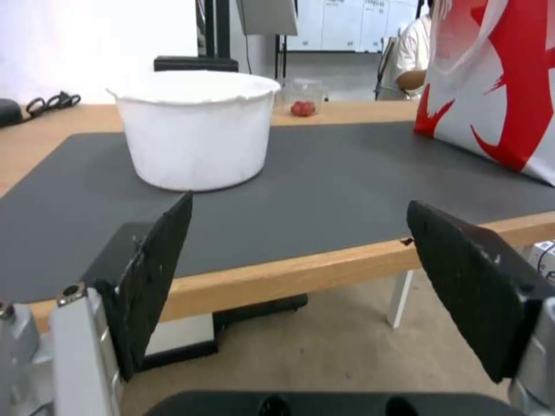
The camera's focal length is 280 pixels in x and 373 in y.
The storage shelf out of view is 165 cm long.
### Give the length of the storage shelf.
165 cm

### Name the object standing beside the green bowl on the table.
The bowl is white, not green; a small clear container with red items is beside it.

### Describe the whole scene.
A wooden-edged table with a dark grey mat holds a white bowl, a small clear container with red items inside, and a white bag with red markings. Two black gripper jaws are open in the foreground. Behind the table are a white surface, some equipment and a partly visible person in light clothing.

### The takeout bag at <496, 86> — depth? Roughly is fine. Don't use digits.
forty-four centimetres

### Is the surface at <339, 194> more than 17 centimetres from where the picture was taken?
yep

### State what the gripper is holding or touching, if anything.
Nothing; its jaws are open and empty.

